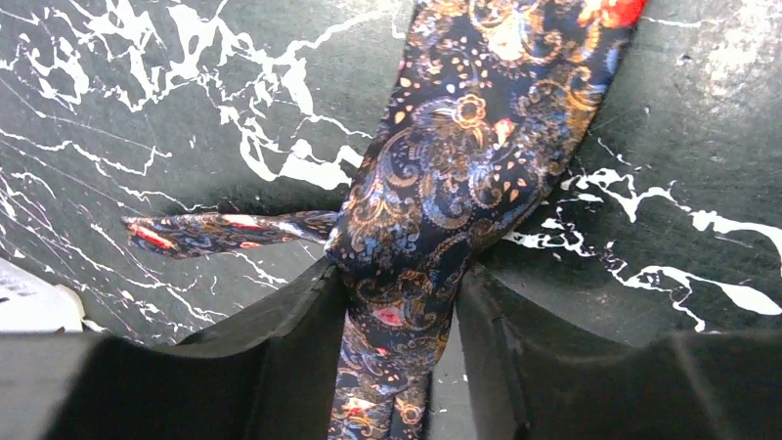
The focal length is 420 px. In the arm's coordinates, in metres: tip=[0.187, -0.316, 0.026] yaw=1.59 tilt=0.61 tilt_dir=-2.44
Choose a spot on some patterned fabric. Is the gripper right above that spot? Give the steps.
Patterned fabric: pixel (519, 33)
Spot straight below the gripper: (400, 259)
Offset right in the picture ≈ 0.033 m
Offset up in the picture ≈ 0.074 m
Picture right, in the arm's axes = (cos(yaw), sin(yaw)) = (cos(1.59), sin(1.59)) = (-0.019, 1.000)
Picture up, in the arm's axes = (-sin(yaw), cos(yaw)) = (-1.000, -0.019)
Move = offset right × picture right + offset up × picture up = 0.033 × (-0.019, 1.000) + 0.074 × (-1.000, -0.019) = (-0.075, 0.032) m
Goal = tip + move = (0.187, -0.316) + (-0.075, 0.032) = (0.112, -0.284) m
Length of the move = √((-0.075)² + 0.032²) = 0.082 m
Lined up (within 0.02 m)? 0.082 ≥ 0.02, so no
